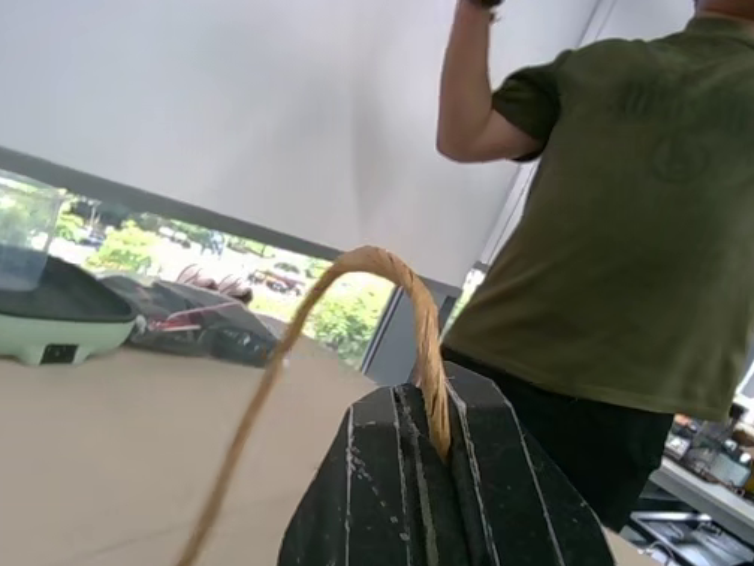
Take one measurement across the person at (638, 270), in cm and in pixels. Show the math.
True size ≈ 70.9 cm
Endpoints: (638, 39), (638, 496)
Size in the image = 496 − 39 = 457 px
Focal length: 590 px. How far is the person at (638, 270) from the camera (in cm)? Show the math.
Distance from the camera = focal length × true size / size in the image = 590 × 70.9 / 457 = 91.5 cm
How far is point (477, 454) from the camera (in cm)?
6.8
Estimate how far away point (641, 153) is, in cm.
87.2
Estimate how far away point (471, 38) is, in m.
0.875
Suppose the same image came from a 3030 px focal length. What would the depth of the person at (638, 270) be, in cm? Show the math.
Distance from the camera = focal length × true size / size in the image = 3030 × 70.9 / 457 = 470.1 cm
